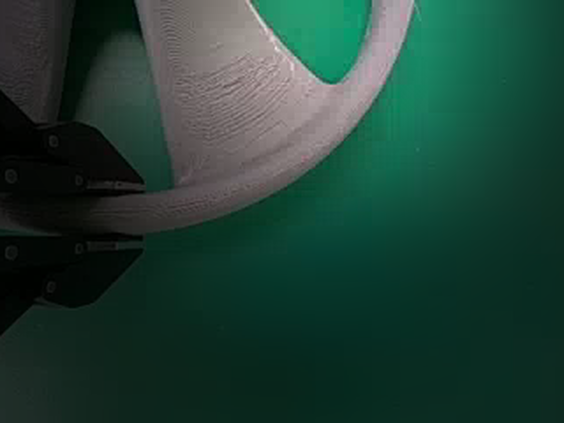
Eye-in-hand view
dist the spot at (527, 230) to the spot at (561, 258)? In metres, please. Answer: 0.045
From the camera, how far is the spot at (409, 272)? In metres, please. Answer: 0.274
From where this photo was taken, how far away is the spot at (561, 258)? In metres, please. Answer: 0.304
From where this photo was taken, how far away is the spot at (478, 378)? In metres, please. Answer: 0.285
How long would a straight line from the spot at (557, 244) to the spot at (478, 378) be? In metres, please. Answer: 0.128
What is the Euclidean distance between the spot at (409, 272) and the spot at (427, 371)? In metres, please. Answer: 0.078
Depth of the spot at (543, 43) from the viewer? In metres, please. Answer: 0.301
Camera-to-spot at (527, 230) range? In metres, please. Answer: 0.293
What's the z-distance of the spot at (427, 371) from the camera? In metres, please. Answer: 0.280
